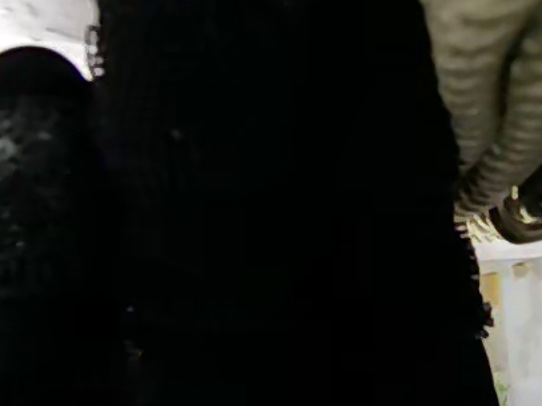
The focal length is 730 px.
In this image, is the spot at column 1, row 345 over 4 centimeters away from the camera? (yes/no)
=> yes
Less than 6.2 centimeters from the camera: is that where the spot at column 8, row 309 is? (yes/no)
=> no
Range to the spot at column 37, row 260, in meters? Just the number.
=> 0.09
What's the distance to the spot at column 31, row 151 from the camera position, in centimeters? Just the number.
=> 9
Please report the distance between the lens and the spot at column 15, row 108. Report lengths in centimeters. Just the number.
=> 9
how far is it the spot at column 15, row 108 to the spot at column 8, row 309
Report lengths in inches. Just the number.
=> 1
